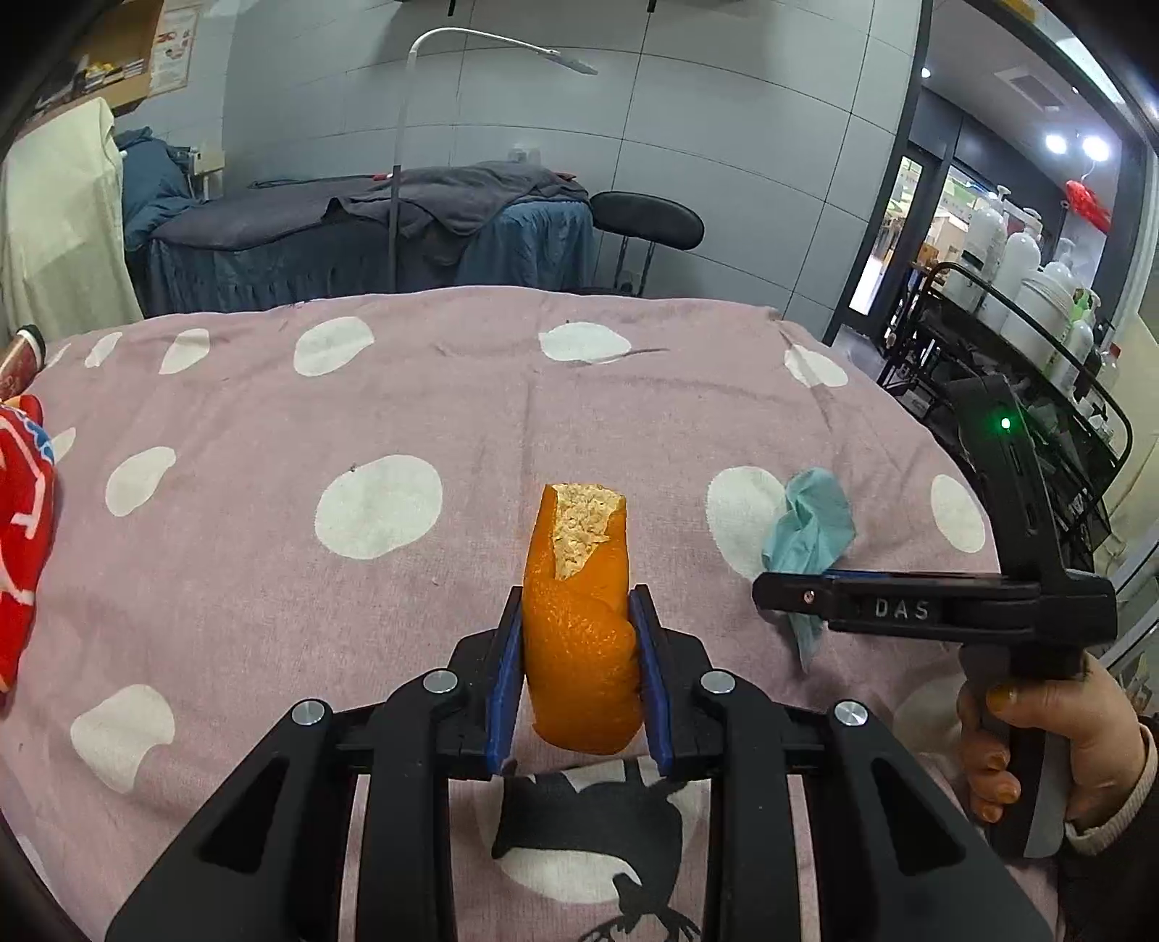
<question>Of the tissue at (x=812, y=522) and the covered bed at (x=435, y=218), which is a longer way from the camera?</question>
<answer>the covered bed</answer>
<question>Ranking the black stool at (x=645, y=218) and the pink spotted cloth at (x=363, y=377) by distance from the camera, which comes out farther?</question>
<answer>the black stool</answer>
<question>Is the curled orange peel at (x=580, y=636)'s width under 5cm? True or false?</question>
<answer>true</answer>
